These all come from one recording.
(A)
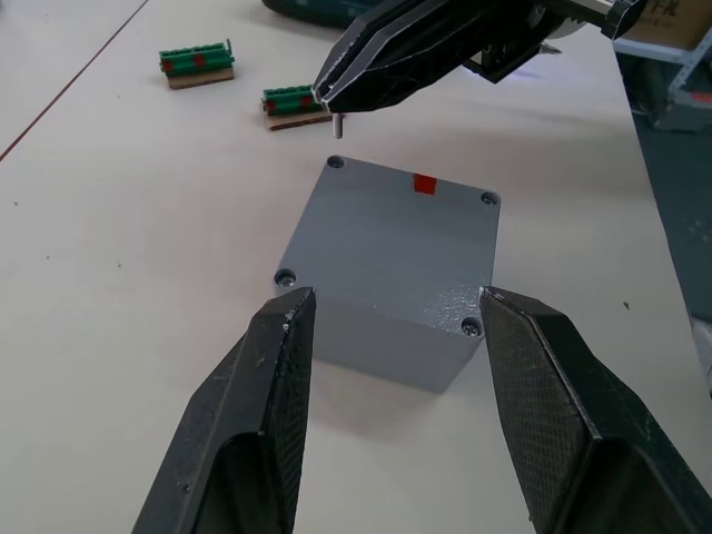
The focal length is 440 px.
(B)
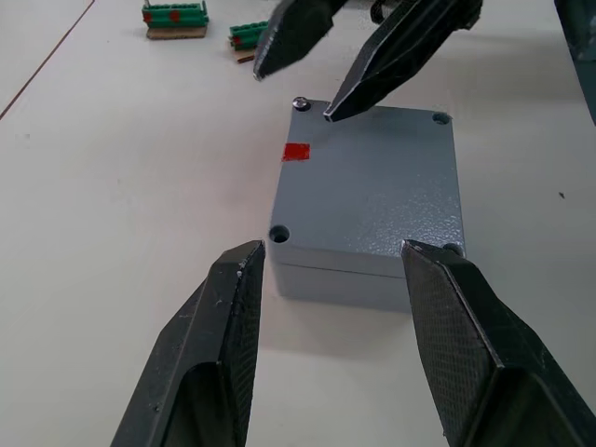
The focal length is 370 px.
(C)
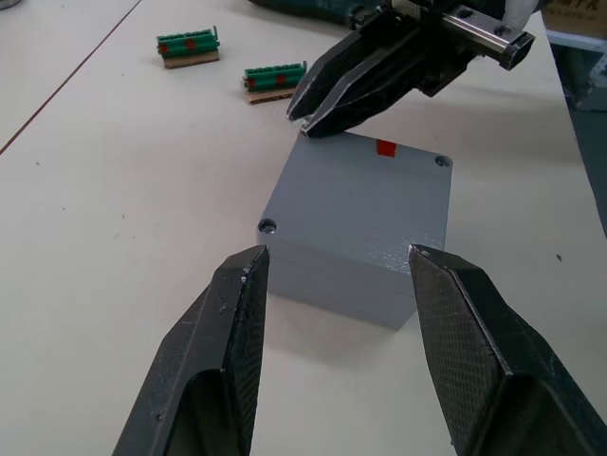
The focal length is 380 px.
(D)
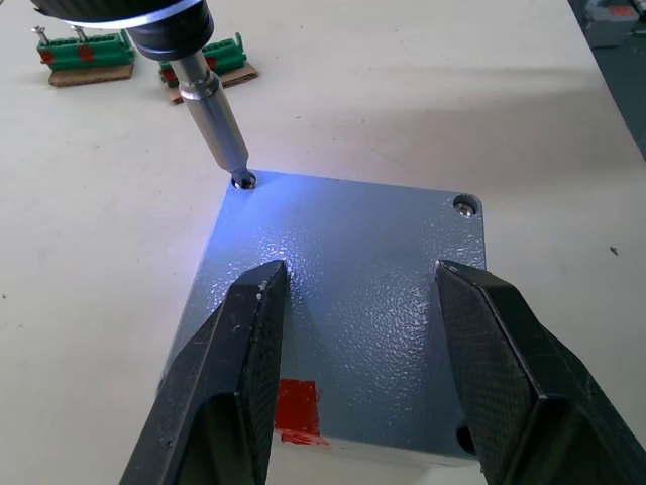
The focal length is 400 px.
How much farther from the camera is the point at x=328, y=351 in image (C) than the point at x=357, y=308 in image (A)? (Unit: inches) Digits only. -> 1.3
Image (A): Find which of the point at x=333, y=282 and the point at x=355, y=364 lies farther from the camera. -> point at x=355, y=364
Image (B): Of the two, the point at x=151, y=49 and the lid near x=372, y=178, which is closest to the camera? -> lid near x=372, y=178
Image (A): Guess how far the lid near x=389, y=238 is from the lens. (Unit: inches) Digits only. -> 6.5
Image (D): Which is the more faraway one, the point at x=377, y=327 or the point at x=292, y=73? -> point at x=292, y=73
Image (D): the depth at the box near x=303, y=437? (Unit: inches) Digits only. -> 3.7
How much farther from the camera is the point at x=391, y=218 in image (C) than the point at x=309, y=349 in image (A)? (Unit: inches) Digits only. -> 2.7
